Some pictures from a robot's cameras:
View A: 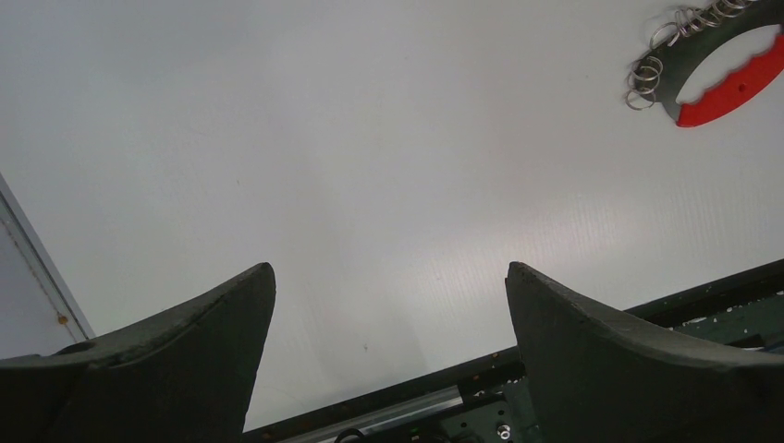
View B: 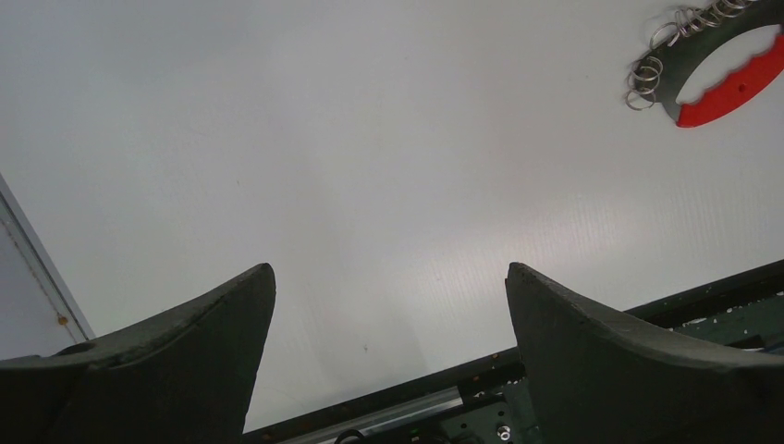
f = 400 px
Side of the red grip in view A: right.
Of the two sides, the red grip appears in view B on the right.
